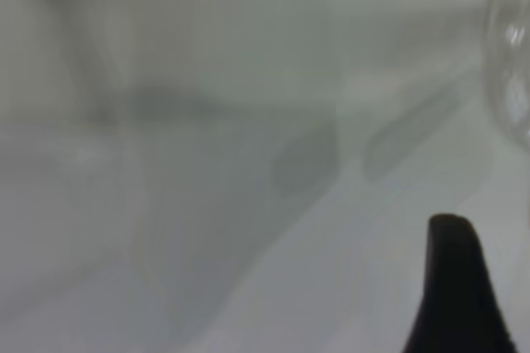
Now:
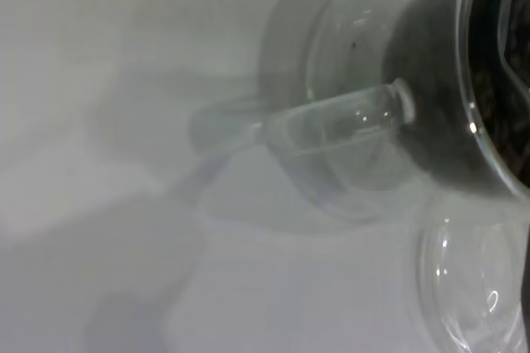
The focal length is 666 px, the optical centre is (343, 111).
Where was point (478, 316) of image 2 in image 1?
[521, 81]
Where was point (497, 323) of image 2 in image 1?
out of view
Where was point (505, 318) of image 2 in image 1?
out of view
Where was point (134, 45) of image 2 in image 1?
out of view
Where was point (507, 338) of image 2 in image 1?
out of view
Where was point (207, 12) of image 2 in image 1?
out of view
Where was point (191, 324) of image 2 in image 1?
out of view
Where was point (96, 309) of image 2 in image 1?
out of view
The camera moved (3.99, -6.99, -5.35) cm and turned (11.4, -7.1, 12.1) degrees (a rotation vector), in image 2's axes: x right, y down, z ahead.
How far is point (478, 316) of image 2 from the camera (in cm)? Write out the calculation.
Match in image 1: (521, 81)
Lens distortion: small
With the camera's turn undone = (521, 81) rotated by (-11.4, 7.1, -12.1) degrees = (617, 167)
Disparity in y = 167 - 316 = -149 px
Pixels from centre = 167 - 111 = 56 px
Depth = (focal length * move down - pixels from centre * move ahead) / disparity = (666 * (-6.99) - 56 * (-5.35)) / (-149) = (-4655.34 - (-299.6)) / (-149) = -4355.74 / (-149) = 29.2 cm
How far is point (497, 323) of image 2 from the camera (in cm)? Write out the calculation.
Match in image 1: out of view, so can't triangulate
Depth by eye: about 30.4 cm
